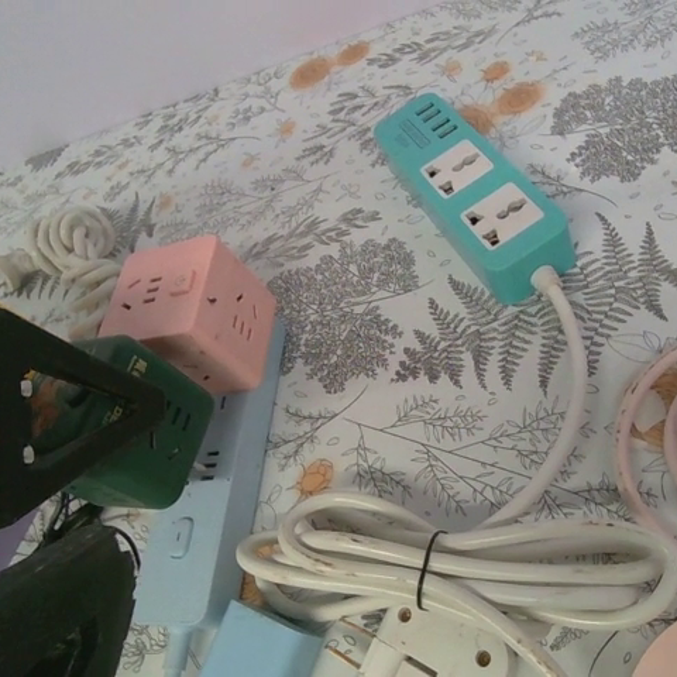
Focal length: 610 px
How wide do my fingers need to spread to hold the teal power strip at (502,224)?
A: 0.024 m B: 0.035 m C: 0.077 m D: 0.052 m
Answer: D
The teal power strip at (502,224) to the pink cube socket at (191,303), how far?
A: 0.257 m B: 0.416 m C: 0.098 m D: 0.159 m
Answer: D
